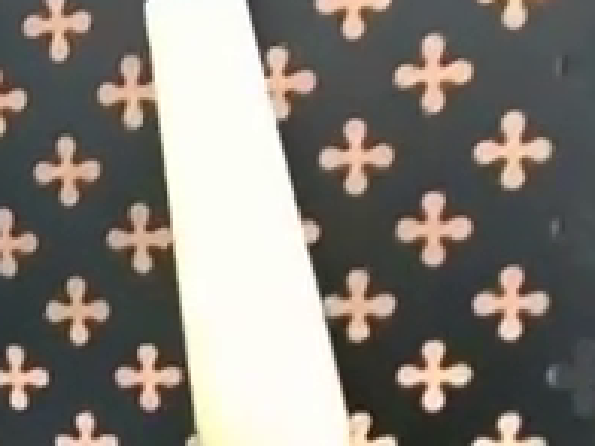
Prompt: If I'm looking through this camera, how far away is the knife at pixel (x=238, y=259)? Round it.
Response: Around 11 centimetres

Prompt: Say the depth of pixel (x=16, y=43). Round it.
Response: Around 11 centimetres

Prompt: I want to know how far pixel (x=110, y=262) is from pixel (x=53, y=59). Round it.
Response: Around 2 centimetres

Prompt: What's the camera depth reading for pixel (x=214, y=256)? Round it.
Response: Around 11 centimetres

